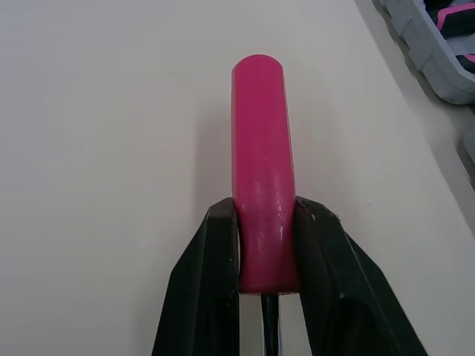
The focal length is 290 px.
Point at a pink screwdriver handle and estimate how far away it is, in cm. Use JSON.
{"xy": [263, 166], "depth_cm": 9.0}
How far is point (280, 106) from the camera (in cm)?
10.2
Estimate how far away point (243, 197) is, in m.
0.088
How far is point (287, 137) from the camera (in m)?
0.100
